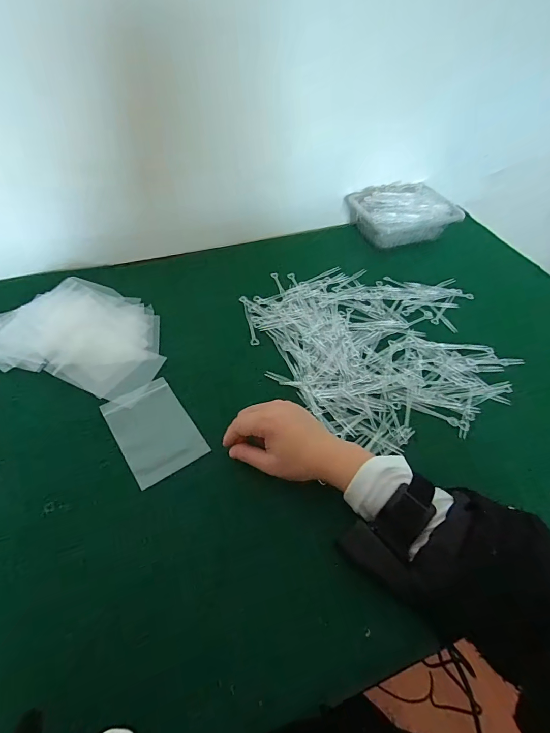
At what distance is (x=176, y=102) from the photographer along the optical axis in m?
0.841

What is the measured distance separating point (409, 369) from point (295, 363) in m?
0.150

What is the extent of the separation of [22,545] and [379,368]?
43.4 centimetres

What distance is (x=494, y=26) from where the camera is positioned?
3.873 ft

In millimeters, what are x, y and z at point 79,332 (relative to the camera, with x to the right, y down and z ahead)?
(-259, -45, 489)

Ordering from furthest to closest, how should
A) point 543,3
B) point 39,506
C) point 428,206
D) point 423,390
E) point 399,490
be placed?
point 543,3, point 428,206, point 423,390, point 39,506, point 399,490

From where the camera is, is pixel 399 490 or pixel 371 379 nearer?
pixel 399 490

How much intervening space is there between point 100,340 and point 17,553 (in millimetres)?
254

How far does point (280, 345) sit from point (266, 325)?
0.041 meters

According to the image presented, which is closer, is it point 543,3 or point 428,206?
point 428,206

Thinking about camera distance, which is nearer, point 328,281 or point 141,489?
point 141,489

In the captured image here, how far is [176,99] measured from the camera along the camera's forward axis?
838mm

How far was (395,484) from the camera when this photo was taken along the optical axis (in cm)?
33.0

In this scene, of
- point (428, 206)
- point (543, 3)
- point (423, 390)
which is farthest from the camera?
point (543, 3)

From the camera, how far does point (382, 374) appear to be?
47.8 centimetres

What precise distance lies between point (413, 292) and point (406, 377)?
179 mm

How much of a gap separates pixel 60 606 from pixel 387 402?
388mm

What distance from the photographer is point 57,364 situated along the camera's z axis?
45.9 cm

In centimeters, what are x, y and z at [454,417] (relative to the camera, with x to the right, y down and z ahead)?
(21.7, 6.1, 44.7)

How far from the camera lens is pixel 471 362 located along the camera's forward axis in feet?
1.637

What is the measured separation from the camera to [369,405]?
44.8 centimetres

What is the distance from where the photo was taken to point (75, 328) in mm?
491

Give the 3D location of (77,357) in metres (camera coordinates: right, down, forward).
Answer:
(-0.252, -0.012, 0.471)
